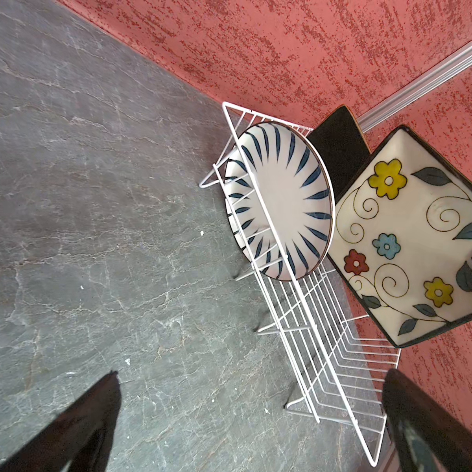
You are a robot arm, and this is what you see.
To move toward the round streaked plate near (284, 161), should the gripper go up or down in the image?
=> up
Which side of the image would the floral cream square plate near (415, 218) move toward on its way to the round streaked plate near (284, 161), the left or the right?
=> left
